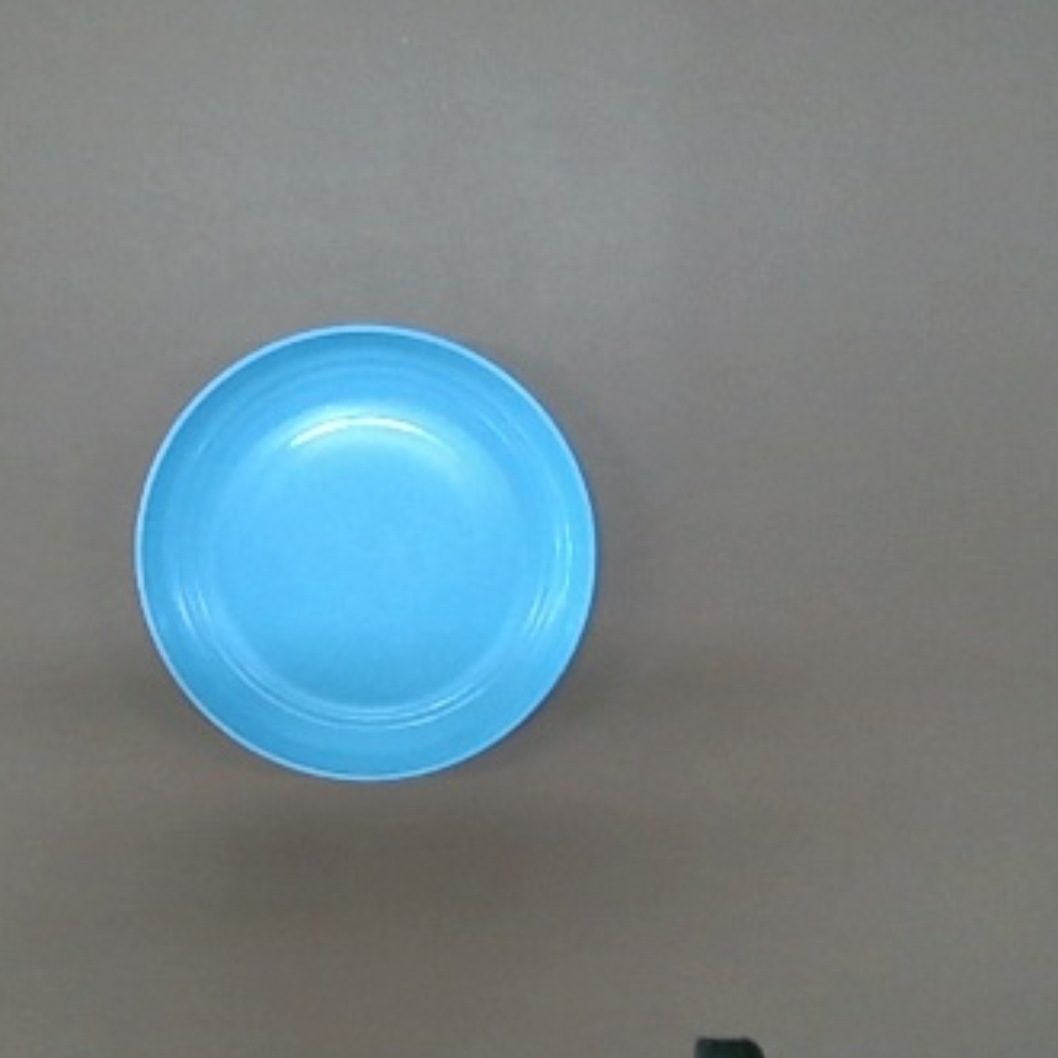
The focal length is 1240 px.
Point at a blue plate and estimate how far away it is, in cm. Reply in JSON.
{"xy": [369, 554], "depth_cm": 54.9}
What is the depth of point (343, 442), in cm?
54.3
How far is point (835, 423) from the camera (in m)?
0.54
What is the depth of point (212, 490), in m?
0.54
